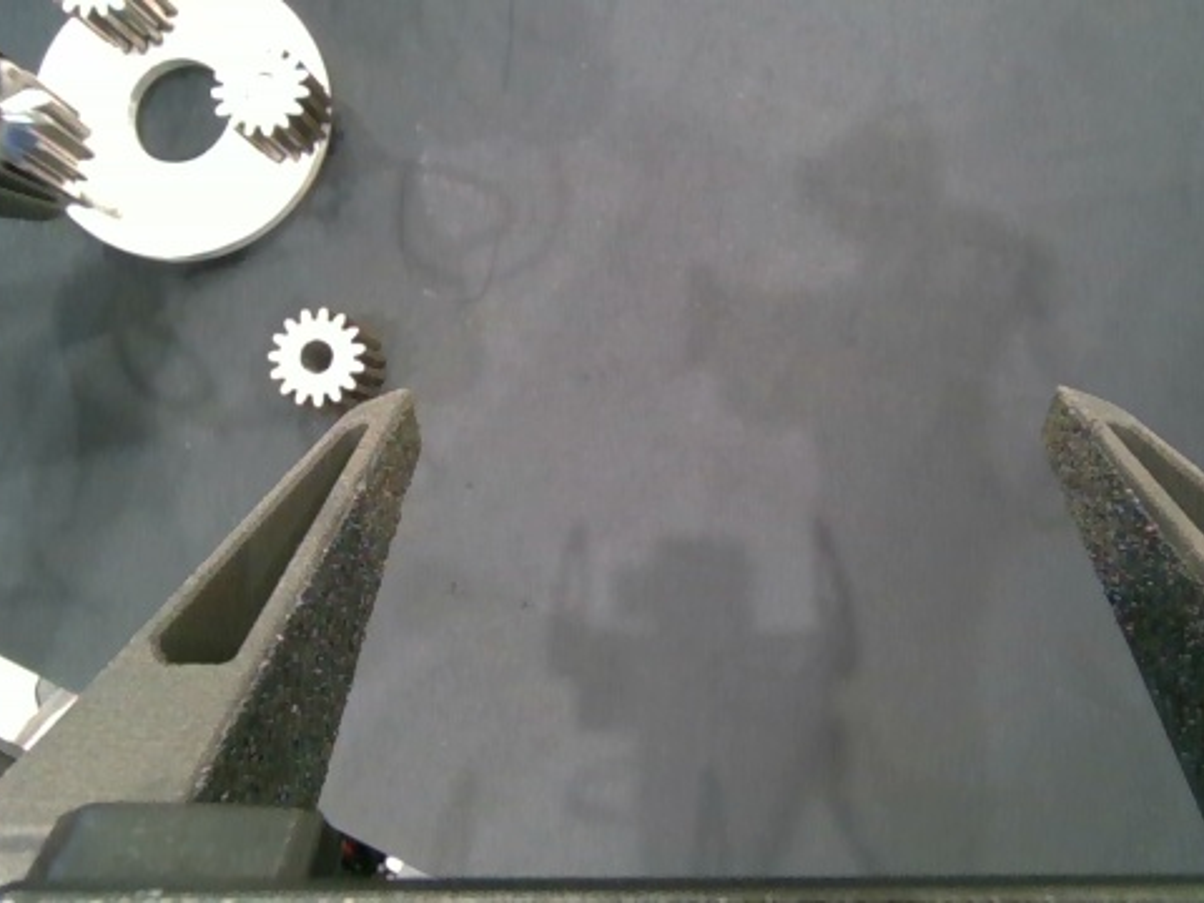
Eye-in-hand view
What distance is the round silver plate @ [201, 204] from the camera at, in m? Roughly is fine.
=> roughly 0.37 m
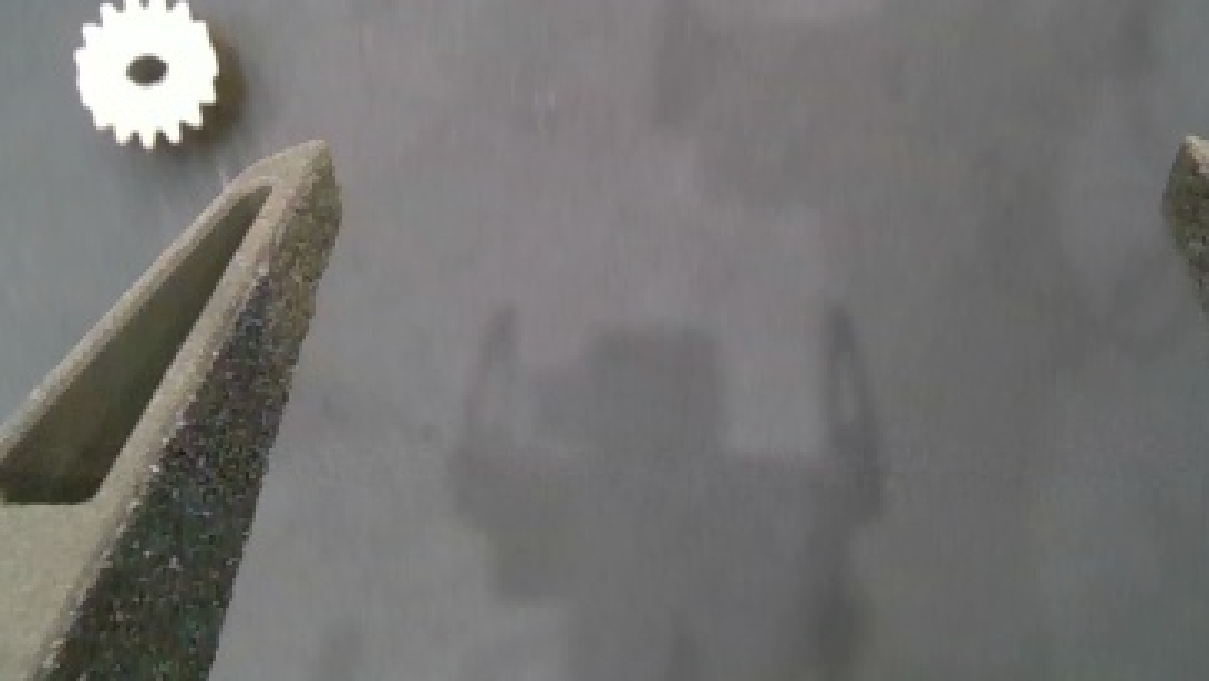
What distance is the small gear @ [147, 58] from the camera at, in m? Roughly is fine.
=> roughly 0.32 m
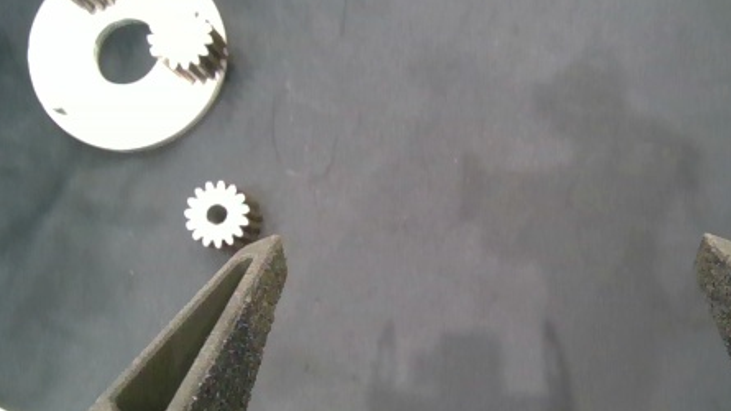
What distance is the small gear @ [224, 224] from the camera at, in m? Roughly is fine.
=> roughly 0.34 m
